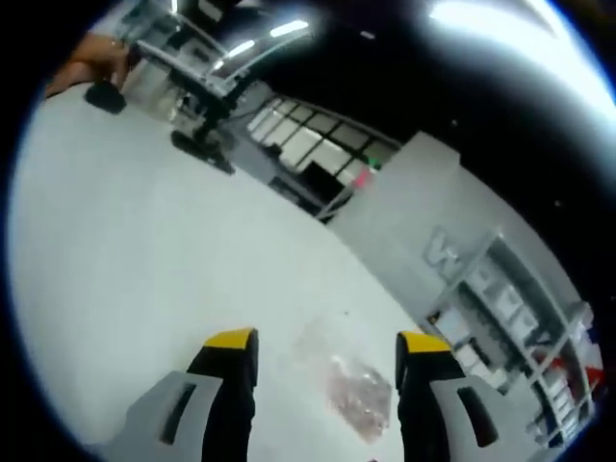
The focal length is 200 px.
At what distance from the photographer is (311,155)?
174.47 inches

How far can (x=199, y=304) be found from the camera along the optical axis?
124mm

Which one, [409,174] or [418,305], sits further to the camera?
[409,174]

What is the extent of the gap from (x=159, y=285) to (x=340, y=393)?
0.179 metres

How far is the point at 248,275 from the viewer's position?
207 millimetres

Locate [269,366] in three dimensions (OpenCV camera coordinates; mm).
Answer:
(-39, 96, 128)

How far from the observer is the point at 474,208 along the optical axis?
2.659 m

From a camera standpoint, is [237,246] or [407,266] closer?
[237,246]

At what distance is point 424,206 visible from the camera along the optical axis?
3060 millimetres

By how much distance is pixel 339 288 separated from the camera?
1.355ft

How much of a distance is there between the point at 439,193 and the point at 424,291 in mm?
1624

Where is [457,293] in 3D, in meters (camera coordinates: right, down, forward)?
(2.049, 0.825, 2.494)

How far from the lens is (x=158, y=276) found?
10.8 cm

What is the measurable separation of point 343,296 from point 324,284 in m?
0.053

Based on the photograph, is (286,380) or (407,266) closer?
(286,380)

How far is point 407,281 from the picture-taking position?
294.2cm

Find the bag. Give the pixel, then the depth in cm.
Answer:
(354, 390), 16.8 cm

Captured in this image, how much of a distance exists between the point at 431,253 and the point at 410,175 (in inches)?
55.32
